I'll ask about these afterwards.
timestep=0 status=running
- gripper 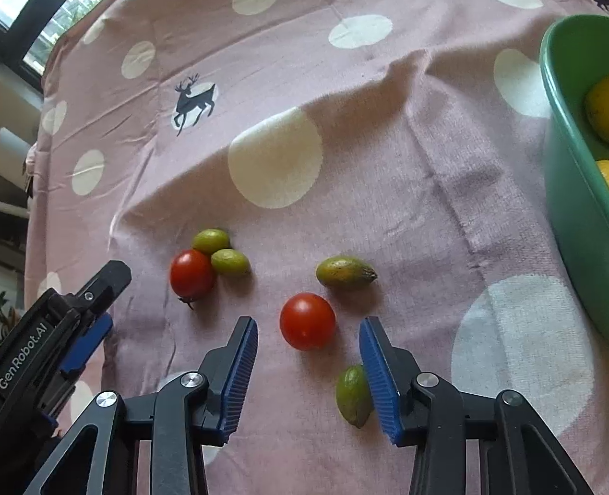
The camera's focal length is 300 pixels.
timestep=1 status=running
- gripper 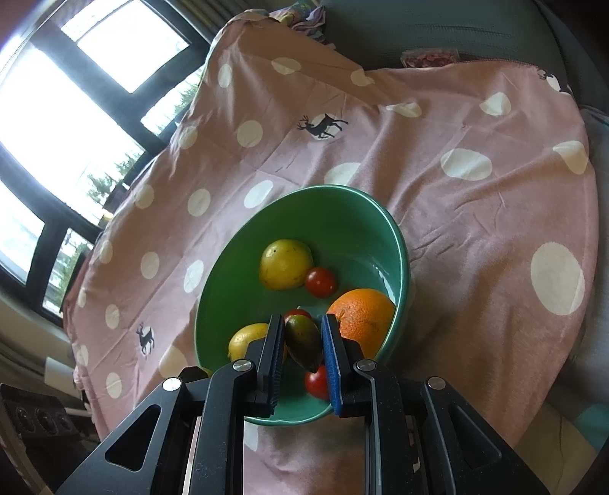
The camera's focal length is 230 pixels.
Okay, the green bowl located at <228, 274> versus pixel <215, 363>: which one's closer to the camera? pixel <215, 363>
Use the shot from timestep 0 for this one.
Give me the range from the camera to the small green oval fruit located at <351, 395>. 4.6 inches
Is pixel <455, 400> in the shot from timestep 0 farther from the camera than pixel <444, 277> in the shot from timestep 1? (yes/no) no
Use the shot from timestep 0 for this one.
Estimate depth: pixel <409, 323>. 5.0 inches
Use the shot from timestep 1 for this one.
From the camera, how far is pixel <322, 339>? 4.6 inches
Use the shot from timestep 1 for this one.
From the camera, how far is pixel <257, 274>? 10.5 inches
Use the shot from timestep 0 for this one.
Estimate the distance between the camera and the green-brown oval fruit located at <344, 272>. 5.6 inches
